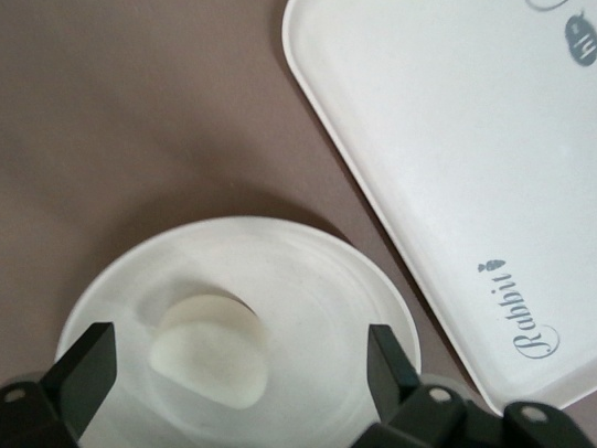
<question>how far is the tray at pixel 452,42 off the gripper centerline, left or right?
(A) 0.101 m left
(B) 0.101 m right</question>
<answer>B</answer>
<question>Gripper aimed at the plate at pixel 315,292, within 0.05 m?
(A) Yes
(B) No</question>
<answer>A</answer>
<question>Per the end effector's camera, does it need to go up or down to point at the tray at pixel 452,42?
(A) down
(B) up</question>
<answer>B</answer>
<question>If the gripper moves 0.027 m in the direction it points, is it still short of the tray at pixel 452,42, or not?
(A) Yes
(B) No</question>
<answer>A</answer>
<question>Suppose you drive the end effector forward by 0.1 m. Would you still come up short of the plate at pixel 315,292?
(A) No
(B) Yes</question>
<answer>A</answer>
